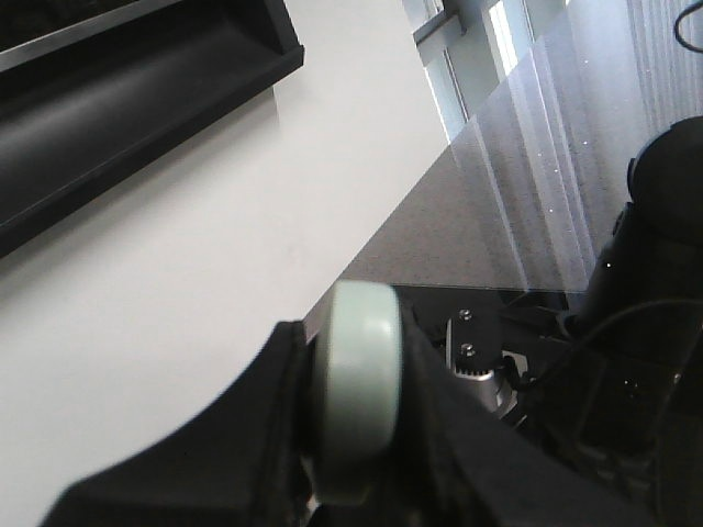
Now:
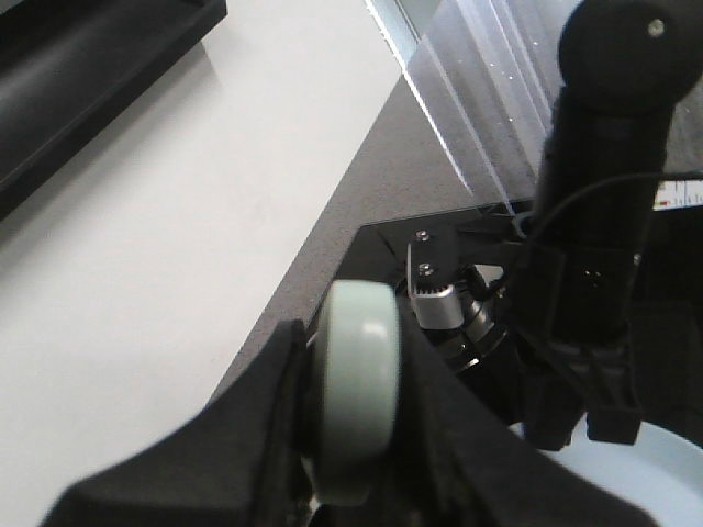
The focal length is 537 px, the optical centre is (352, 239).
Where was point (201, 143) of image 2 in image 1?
[251, 178]
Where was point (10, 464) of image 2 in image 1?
[5, 458]
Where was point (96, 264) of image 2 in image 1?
[130, 275]
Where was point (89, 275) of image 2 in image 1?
[122, 285]
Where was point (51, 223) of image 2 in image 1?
[99, 229]
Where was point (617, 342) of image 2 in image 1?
moved
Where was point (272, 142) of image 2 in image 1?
[316, 189]
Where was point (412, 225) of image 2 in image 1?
[437, 295]
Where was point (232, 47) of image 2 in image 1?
[297, 96]
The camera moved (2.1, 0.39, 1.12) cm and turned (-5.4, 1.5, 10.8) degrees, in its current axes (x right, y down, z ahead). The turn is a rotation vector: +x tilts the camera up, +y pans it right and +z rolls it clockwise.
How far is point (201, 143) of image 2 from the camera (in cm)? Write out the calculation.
In image 1: (251, 178)
Lens distortion: small
Corrected for the turn = (251, 178) rotated by (5.4, -1.5, -10.8) degrees = (220, 148)
Parallax in x = 220 - 201 = 19 px
Pixels from centre = 220 - 352 = -132 px
Depth = (focal length * move right - pixels from centre * move ahead) / parallax = (537 * 2.1 - (-132) * 1.12) / 19 = (1127.7 - (-147.84)) / 19 = 1275.54 / 19 = 67.1 cm
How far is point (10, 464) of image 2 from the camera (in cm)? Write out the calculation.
In image 1: (5, 458)
Lens distortion: small
Corrected for the turn = (5, 458) rotated by (5.4, -1.5, -10.8) degrees = (41, 464)
Parallax in x = 41 - 10 = 31 px
Pixels from centre = 41 - 352 = -311 px
Depth = (focal length * move right - pixels from centre * move ahead) / parallax = (537 * 2.1 - (-311) * 1.12) / 31 = (1127.7 - (-348.32)) / 31 = 1476.02 / 31 = 47.6 cm
